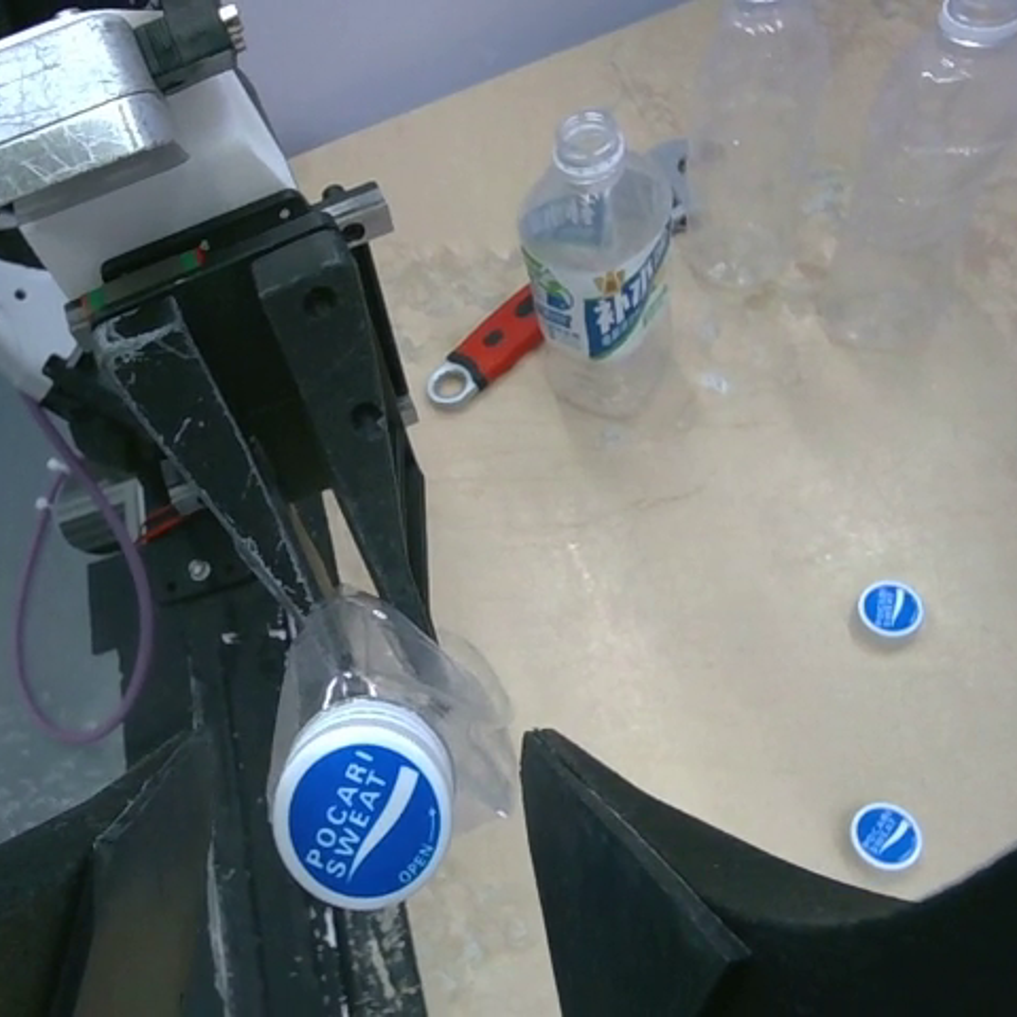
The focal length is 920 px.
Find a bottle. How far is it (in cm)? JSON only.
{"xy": [956, 106], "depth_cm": 39.0}
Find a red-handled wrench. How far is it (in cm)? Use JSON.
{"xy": [507, 337], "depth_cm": 58.8}
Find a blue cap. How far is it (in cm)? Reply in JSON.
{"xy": [886, 602], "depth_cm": 45.4}
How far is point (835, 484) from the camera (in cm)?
50.2
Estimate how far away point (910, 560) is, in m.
0.474
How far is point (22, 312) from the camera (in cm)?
48.1
